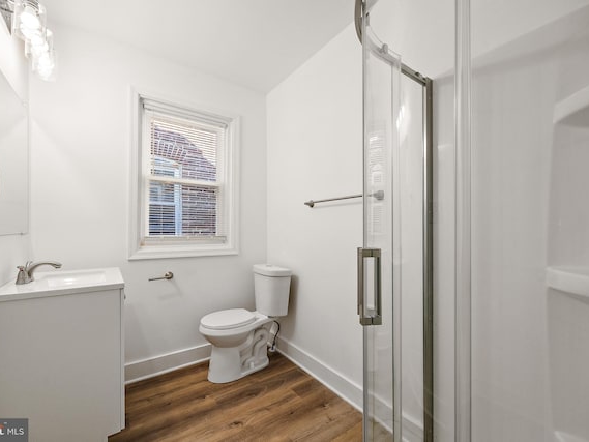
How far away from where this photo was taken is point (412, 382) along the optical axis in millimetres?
903

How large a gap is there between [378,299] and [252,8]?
175cm

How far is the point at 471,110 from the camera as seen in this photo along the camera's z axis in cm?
79

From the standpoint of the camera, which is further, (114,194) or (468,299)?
(114,194)

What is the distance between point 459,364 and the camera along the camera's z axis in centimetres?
78

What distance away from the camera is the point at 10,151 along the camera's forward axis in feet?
4.11

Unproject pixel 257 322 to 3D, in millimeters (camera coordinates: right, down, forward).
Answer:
(-281, 758, 2001)

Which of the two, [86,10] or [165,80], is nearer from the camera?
[86,10]

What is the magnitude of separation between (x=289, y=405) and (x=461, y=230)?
1.48m

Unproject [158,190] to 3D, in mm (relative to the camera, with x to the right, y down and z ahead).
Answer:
(-1081, -239, 2107)

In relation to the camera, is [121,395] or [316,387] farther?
[316,387]

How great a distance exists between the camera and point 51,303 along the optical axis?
1127 mm

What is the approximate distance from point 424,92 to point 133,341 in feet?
7.42

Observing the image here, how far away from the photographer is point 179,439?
1348 millimetres

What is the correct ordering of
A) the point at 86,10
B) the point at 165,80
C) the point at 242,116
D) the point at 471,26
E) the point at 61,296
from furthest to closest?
the point at 242,116 → the point at 165,80 → the point at 86,10 → the point at 61,296 → the point at 471,26

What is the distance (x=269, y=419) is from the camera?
1.50 m

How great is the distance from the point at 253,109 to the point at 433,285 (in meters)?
2.21

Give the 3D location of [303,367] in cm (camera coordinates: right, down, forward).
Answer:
(7, 113, 207)

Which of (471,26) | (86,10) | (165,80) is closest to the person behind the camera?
(471,26)

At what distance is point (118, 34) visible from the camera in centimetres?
180

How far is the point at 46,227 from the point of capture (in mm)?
1632

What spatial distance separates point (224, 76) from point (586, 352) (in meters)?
2.59

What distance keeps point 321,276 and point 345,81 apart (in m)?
1.34
